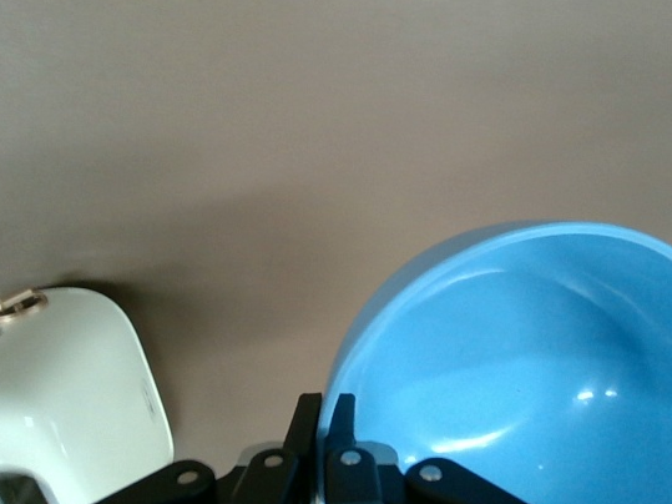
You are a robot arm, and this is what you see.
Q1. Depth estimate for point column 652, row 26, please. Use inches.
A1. 16.5

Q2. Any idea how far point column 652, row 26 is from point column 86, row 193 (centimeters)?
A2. 52.4

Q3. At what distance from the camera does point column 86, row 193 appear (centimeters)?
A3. 41.8

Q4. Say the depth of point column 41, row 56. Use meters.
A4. 0.374

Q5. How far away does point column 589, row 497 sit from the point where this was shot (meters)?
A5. 0.168

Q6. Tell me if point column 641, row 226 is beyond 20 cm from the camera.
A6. Yes

